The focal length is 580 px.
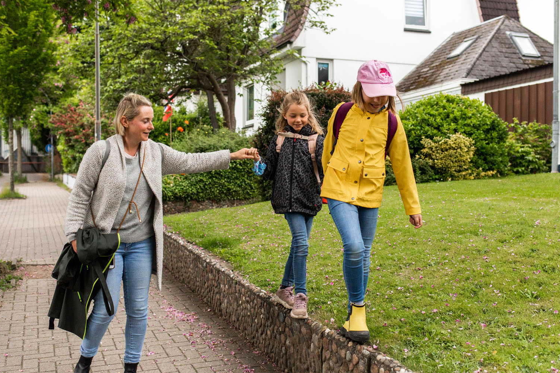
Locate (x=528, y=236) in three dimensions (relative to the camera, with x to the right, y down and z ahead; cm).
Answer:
(252, 51, 591)

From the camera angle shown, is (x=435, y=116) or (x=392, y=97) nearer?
(x=392, y=97)

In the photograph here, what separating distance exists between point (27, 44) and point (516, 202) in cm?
1601

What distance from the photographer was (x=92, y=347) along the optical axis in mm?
4009

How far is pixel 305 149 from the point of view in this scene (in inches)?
182

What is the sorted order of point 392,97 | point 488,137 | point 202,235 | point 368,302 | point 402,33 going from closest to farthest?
point 392,97 → point 368,302 → point 202,235 → point 488,137 → point 402,33

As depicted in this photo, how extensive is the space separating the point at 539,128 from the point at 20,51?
15.2 metres

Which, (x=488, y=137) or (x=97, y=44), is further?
(x=97, y=44)

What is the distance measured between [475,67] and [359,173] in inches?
601

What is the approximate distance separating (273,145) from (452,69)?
50.4 ft

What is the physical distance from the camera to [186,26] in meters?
16.6

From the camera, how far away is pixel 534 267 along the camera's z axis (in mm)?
4945

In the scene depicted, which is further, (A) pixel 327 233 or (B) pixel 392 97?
(A) pixel 327 233

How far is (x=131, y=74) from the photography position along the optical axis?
1773 cm

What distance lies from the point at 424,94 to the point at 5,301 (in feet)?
49.9

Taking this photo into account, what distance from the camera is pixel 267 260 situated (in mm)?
6653

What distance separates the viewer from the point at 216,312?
6.38m

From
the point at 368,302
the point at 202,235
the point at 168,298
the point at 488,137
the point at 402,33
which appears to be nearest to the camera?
the point at 368,302

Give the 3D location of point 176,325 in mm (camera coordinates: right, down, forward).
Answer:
(-1053, 1422, 5922)

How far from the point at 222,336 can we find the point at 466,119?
10132mm

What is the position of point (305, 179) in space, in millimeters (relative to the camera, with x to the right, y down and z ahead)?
(201, -57, 4565)

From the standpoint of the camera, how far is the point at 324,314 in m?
4.55

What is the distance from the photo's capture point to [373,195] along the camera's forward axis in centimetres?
390
